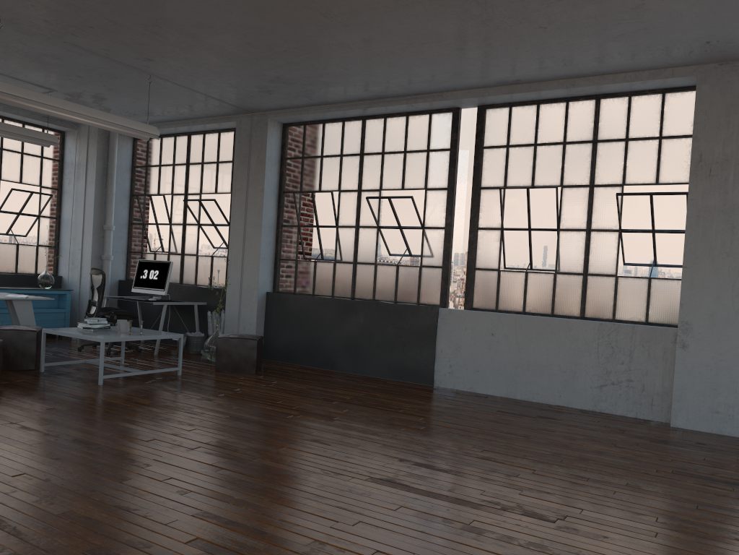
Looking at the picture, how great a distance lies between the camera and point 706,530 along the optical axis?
3239mm

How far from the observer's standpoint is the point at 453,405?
616 cm

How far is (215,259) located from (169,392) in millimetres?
3654

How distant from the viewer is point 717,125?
5.65 meters

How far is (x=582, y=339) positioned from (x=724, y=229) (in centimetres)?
162

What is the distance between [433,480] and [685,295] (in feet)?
11.0

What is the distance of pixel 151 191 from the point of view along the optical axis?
32.7 feet

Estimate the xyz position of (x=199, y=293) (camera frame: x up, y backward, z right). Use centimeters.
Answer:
(3, -919, -244)

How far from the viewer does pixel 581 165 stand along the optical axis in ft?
21.6

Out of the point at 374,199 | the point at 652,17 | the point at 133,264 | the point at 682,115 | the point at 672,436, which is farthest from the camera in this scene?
the point at 133,264

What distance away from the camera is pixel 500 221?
23.0 ft

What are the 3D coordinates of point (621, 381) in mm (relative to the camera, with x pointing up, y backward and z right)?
(-839, -6209, 2448)

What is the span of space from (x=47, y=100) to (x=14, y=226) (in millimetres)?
4466

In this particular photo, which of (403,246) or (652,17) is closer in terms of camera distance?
(652,17)

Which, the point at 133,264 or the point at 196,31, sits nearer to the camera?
the point at 196,31

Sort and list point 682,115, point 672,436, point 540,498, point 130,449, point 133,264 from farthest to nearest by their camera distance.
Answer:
point 133,264
point 682,115
point 672,436
point 130,449
point 540,498

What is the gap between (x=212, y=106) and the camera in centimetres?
829

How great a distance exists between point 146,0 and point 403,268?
3919 mm

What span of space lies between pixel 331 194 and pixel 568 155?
2.89 m

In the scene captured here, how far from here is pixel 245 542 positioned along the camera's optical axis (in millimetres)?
2756

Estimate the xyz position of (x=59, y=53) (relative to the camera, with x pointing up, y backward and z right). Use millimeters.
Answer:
(2474, -6561, -3179)

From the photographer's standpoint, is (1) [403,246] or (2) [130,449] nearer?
(2) [130,449]

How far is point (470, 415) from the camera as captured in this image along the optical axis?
18.9 feet
